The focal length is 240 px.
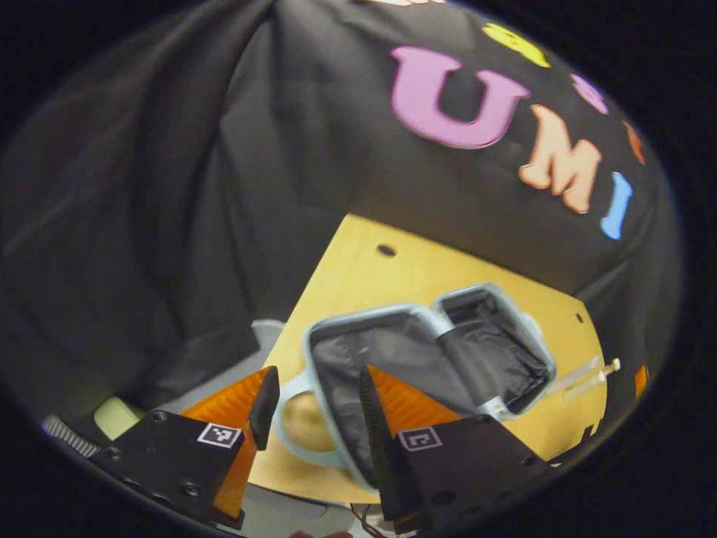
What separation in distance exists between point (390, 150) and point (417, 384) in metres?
0.573

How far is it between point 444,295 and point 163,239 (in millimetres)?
673

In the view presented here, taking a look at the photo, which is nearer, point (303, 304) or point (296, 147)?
point (303, 304)

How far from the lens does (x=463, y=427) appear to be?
0.207 feet

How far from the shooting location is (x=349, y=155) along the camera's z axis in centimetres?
56.8

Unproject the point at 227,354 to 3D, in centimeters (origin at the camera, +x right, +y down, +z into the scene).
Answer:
(-50.0, 38.2, 77.2)

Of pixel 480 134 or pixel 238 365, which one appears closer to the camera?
pixel 480 134

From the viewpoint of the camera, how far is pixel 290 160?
0.599m

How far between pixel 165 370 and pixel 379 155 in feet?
3.226

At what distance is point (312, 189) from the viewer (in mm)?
668

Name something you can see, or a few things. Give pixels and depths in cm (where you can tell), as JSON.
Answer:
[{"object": "pale blue suitcase", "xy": [423, 351], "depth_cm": 33.0}, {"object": "pale green box", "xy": [113, 415]}, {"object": "wooden table", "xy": [370, 276], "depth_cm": 53.3}]

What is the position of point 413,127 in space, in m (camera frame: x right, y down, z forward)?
(0.145, -0.380, 0.468)

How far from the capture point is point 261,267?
2.835 ft

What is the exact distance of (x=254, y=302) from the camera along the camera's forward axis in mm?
1001

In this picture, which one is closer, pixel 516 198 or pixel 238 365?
pixel 516 198

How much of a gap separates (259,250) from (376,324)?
62.7 centimetres

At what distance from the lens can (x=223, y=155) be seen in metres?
0.545

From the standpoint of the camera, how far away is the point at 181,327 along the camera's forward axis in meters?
0.578
